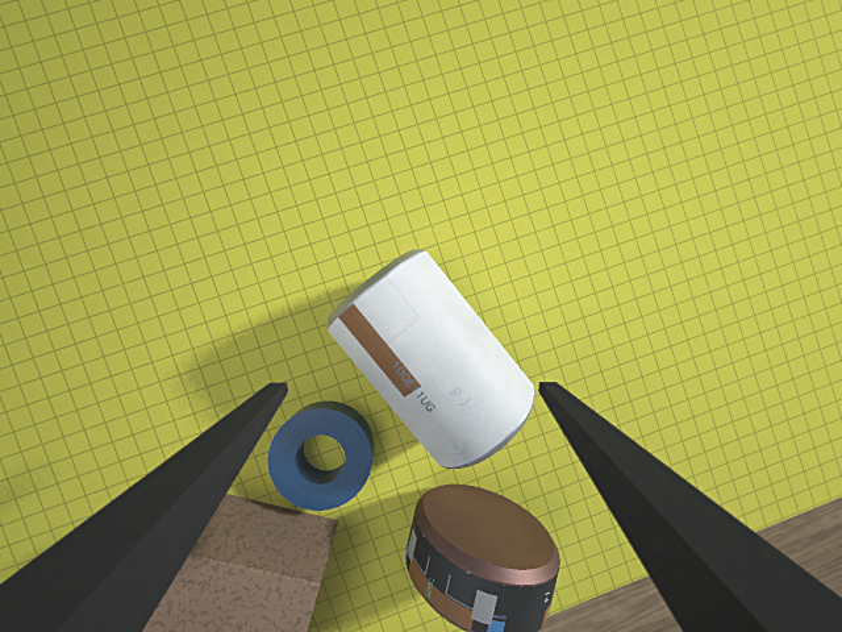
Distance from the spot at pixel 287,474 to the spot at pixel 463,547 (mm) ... 118 mm
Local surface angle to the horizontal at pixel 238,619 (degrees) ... 0°
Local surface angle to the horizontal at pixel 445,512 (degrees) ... 90°
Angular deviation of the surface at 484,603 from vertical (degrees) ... 79°
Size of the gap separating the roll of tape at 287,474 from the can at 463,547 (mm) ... 35 mm
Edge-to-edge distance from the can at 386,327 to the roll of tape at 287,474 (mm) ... 30 mm
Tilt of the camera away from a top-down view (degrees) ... 3°
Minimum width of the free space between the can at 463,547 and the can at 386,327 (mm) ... 26 mm
